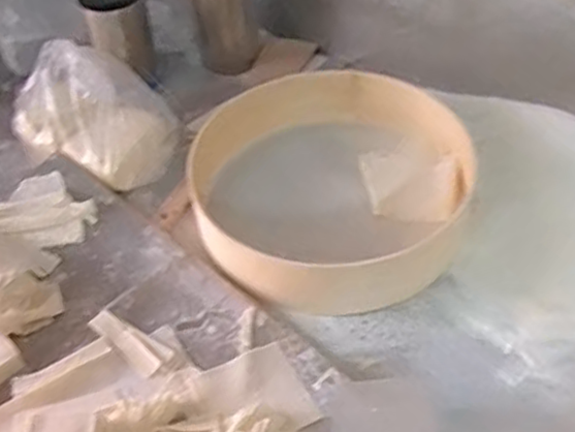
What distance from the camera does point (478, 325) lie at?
0.689m

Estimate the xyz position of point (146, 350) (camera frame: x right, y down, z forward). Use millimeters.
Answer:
(-132, 126, 652)

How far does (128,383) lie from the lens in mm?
629

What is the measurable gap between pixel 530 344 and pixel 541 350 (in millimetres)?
11

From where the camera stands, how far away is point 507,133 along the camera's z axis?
800mm

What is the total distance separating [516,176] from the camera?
0.768 meters

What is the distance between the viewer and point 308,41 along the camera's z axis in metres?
1.014

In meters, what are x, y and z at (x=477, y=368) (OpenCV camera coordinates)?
(0.176, 0.142, 0.659)

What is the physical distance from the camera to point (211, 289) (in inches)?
27.79

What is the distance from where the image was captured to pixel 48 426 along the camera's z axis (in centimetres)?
56.1

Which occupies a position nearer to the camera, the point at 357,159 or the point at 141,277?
the point at 141,277

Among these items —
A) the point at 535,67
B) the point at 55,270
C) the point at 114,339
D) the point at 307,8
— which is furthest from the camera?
the point at 307,8

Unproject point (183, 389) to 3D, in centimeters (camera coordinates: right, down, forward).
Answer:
(-9.3, 15.3, 61.9)

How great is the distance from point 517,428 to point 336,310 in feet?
0.653

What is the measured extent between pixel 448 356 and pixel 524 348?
0.237 ft

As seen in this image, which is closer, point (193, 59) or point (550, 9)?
point (550, 9)

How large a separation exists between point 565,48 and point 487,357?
1.110 feet

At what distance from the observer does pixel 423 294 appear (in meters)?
0.716

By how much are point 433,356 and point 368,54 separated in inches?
18.23

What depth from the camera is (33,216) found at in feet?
2.599

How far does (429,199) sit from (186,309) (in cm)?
29.0

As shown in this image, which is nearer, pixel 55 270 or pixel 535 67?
pixel 55 270

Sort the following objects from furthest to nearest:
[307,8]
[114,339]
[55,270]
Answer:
[307,8], [55,270], [114,339]
